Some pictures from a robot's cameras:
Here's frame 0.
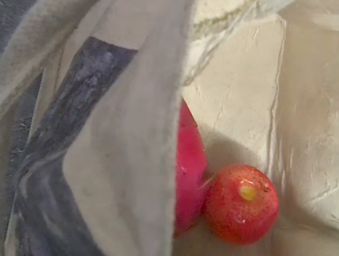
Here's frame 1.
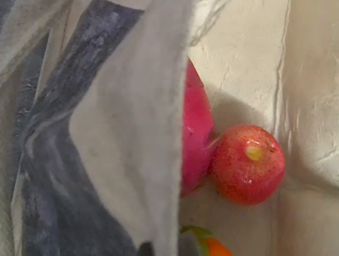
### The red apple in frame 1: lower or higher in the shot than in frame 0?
higher

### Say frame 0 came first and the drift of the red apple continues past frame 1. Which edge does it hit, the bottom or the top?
the top

